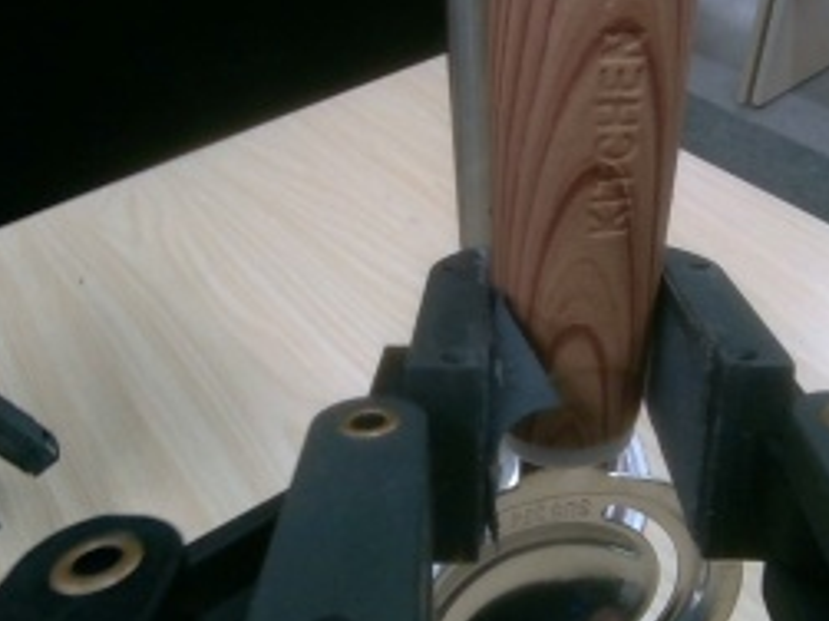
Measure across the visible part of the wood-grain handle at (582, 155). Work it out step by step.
Physical size ~ 2.2 cm
Endpoints: (494, 155), (676, 157)
Apparent size = sqrt((676 - 494)**2 + (157 - 155)**2) = 182 px
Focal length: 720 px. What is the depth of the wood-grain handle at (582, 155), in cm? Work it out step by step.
Depth = focal length * physical size / apparent size = 720 * 2.2 / 182 = 8.7 cm
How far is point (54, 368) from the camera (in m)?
0.397
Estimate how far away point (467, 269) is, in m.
0.107
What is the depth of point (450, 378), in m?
0.077
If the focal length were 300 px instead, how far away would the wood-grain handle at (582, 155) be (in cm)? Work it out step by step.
Depth = focal length * physical size / apparent size = 300 * 2.2 / 182 = 3.6 cm
